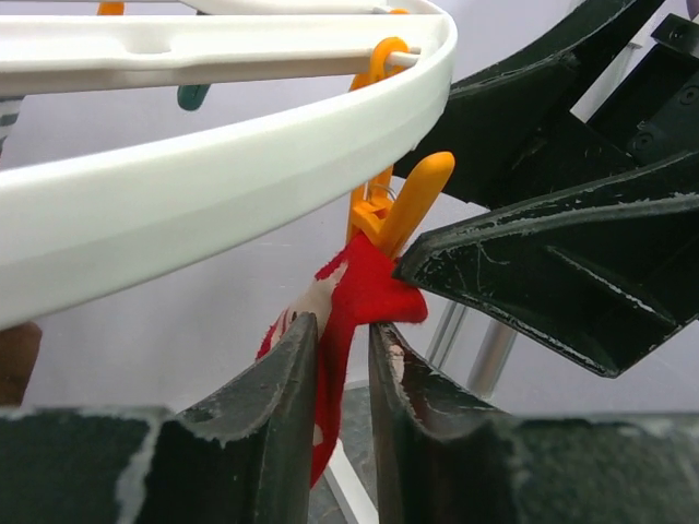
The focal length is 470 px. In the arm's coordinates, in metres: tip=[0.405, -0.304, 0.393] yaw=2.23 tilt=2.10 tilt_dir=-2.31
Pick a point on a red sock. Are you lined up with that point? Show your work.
Red sock: pixel (370, 289)
Going straight down, the gripper lands at: (343, 322)
Error right in the picture ≈ 0.004 m
Error up in the picture ≈ -0.012 m (measured parallel to the ground, though from here the point appears above the landing spot)
Picture right, in the arm's axes = (cos(yaw), sin(yaw)) = (cos(2.23), sin(2.23)) = (-0.612, 0.790)
Picture up, in the arm's axes = (-sin(yaw), cos(yaw)) = (-0.790, -0.612)
Move = error right × picture right + error up × picture up = 0.004 × (-0.612, 0.790) + (-0.012) × (-0.790, -0.612) = (0.007, 0.011) m
New position = tip + move = (0.405, -0.304) + (0.007, 0.011) = (0.412, -0.293) m
Length of the move = √(0.007² + 0.011²) = 0.013 m
Lined up (within 0.02 m)? 0.013 < 0.02, so yes
